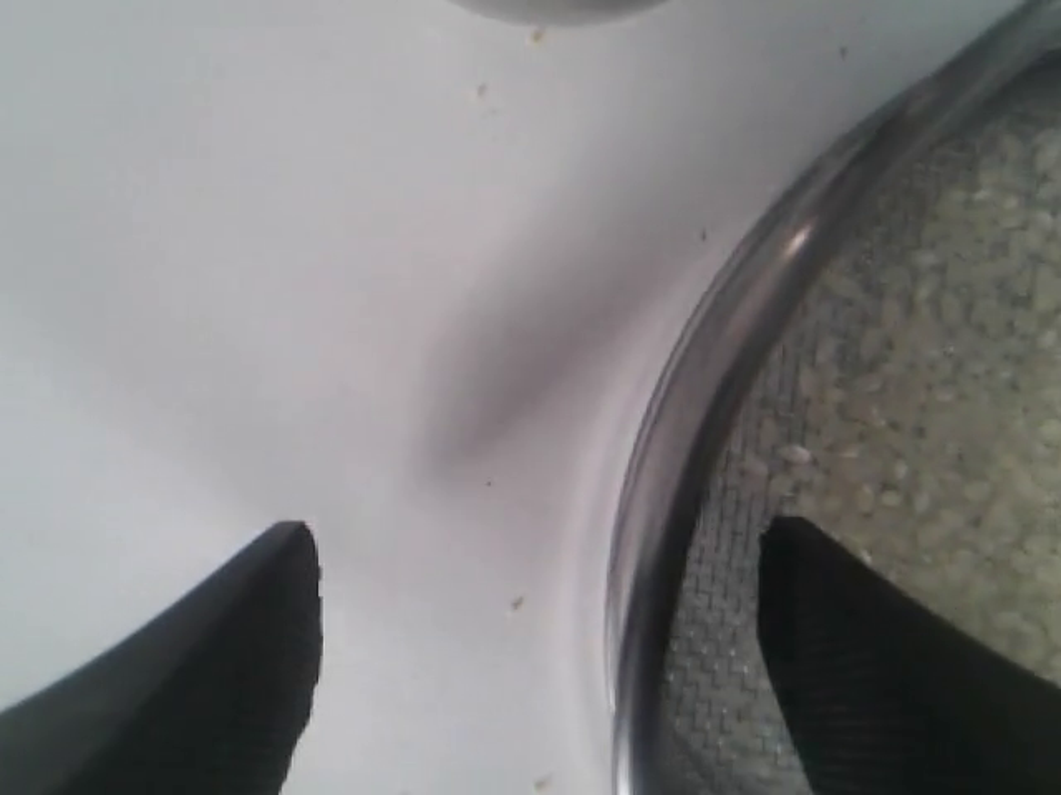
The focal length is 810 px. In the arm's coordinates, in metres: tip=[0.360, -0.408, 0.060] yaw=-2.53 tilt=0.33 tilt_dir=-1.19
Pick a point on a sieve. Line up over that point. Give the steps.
Sieve: pixel (859, 381)
Spot straight below the gripper: (527, 538)
Error right in the image ≈ 0.053 m
Error up in the image ≈ 0.028 m
Image right, in the arm's axes = (cos(yaw), sin(yaw)) = (cos(-2.53), sin(-2.53)) = (-0.819, -0.574)
Image up, in the arm's axes = (-sin(yaw), cos(yaw)) = (0.574, -0.819)
Move = error right × image right + error up × image up = 0.053 × (-0.819, -0.574) + 0.028 × (0.574, -0.819) = (-0.027, -0.053) m
Target = tip + move = (0.360, -0.408) + (-0.027, -0.053) = (0.333, -0.461) m
Distance to move = √((-0.027)² + (-0.053)²) = 0.059 m
Lined up already (within 0.02 m)? 0.059 ≥ 0.02, so no
